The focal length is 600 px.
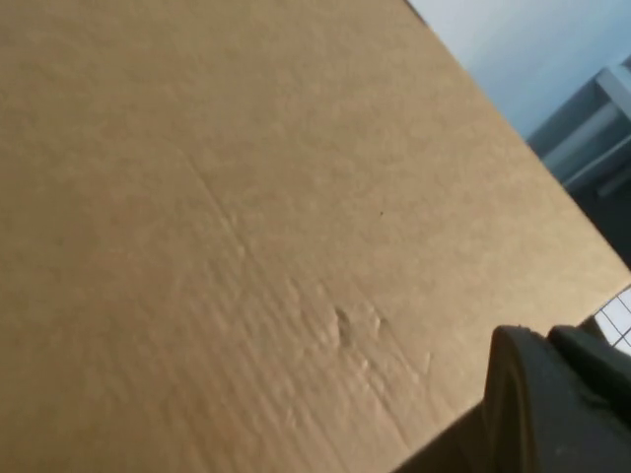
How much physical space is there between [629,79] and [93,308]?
1506 mm

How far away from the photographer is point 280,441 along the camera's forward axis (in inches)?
5.47

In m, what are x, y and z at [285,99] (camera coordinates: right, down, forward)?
(-0.008, -0.052, 0.212)

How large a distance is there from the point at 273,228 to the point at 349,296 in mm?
30

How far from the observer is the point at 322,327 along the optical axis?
6.44 inches

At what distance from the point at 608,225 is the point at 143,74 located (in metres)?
1.65

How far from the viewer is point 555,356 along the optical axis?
100mm

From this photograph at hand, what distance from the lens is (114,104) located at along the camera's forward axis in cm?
17.7

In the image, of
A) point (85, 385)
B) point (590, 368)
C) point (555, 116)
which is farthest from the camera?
point (555, 116)

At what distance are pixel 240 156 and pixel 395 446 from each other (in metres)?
0.10

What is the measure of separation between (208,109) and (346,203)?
0.05 metres

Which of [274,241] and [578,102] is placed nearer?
[274,241]

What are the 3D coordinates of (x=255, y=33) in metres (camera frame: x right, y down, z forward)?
(-0.020, -0.080, 0.226)

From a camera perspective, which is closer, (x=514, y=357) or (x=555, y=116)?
(x=514, y=357)

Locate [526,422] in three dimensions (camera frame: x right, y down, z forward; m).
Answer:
(0.030, 0.024, 0.082)

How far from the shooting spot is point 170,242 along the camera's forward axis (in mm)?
158

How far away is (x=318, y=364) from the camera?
6.14 inches

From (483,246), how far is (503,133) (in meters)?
0.07

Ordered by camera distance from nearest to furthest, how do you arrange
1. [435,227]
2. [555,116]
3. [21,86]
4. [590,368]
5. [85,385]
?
[590,368], [85,385], [21,86], [435,227], [555,116]

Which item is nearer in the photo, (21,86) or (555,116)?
(21,86)

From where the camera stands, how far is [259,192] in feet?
0.60

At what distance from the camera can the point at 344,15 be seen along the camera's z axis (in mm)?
257

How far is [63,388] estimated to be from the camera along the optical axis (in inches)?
4.98
